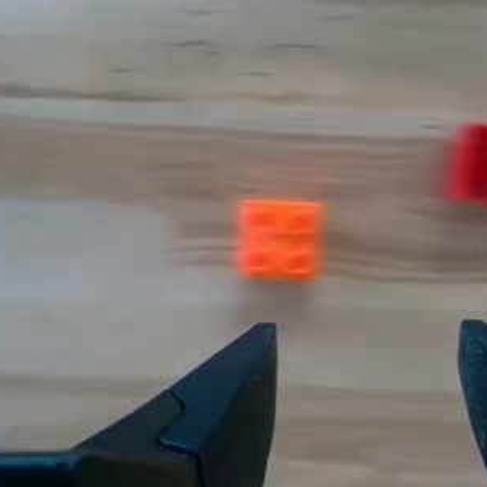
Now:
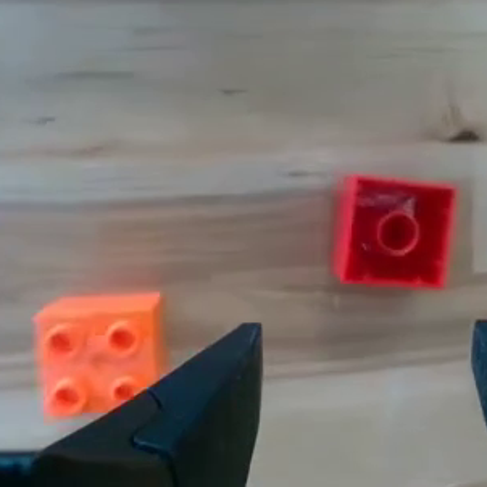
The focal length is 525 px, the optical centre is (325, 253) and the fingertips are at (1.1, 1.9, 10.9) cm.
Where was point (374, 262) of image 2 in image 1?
[481, 191]
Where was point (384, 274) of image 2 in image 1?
out of view
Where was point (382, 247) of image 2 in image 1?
out of view
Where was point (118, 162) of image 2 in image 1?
[305, 107]
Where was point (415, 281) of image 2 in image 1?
out of view
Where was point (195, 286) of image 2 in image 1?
[348, 200]
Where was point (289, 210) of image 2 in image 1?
[421, 151]
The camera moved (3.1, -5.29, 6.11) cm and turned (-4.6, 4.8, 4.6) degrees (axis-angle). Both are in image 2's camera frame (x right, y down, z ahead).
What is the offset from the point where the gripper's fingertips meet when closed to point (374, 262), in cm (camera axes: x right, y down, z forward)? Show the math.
Match in image 1: (481, 191)
Lens distortion: small
With the camera's turn undone = (481, 191) rotated by (4.6, -4.8, -4.6) degrees = (429, 139)
Parallax in y = 139 - 262 = -123 px
Pixels from centre = 139 - 253 = -114 px
Depth = (focal length × move down - pixels from centre × move ahead) / parallax = (525 × (-5.29) - (-114) × 6.11) / (-123) = (-2777.25 - (-696.54)) / (-123) = -2080.71 / (-123) = 16.9 cm
Right of the camera = (x - centre x) × depth / focal length = (374 - 325) × 16.9 / 525 = 1.6 cm
Down from the camera = (y - centre y) × depth / focal length = (262 - 253) × 16.9 / 525 = 0.3 cm
Offset = (right, down, depth) - fingertips = (1.6, 0.3, 16.9) - (1.1, 1.9, 10.9) = (0.5, -1.6, 6.0) cm
Would closing now pinch that exact spot? no
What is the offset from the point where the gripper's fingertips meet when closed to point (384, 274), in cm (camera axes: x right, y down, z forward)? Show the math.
Match in image 1: out of view, so can't triangulate
Depth ≈ 16.2 cm
Right of the camera = (x - centre x) × depth / focal length = (384 - 325) × 16.2 / 525 = 1.8 cm
Down from the camera = (y - centre y) × depth / focal length = (274 - 253) × 16.2 / 525 = 0.6 cm
Offset = (right, down, depth) - fingertips = (1.8, 0.6, 16.2) - (1.1, 1.9, 10.9) = (0.7, -1.3, 5.3) cm
Would closing now pinch that exact spot? no
